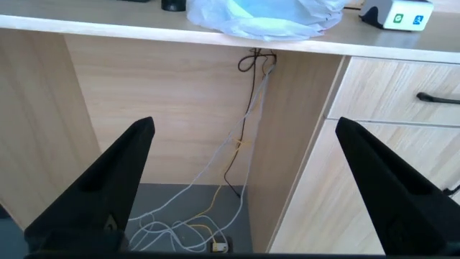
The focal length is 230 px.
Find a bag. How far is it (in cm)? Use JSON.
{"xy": [266, 16], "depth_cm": 34.0}
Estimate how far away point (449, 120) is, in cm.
49.5
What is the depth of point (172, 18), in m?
0.420
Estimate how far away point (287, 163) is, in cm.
66.7
